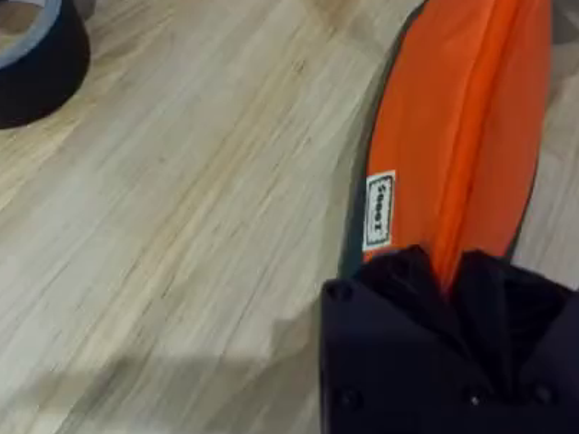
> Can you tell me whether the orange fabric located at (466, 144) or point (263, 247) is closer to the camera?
The orange fabric located at (466, 144)
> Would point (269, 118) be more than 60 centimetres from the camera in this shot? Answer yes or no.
No
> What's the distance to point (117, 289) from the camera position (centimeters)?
26.6 centimetres
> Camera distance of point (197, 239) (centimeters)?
27.7 centimetres
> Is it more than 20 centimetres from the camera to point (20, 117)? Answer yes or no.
Yes
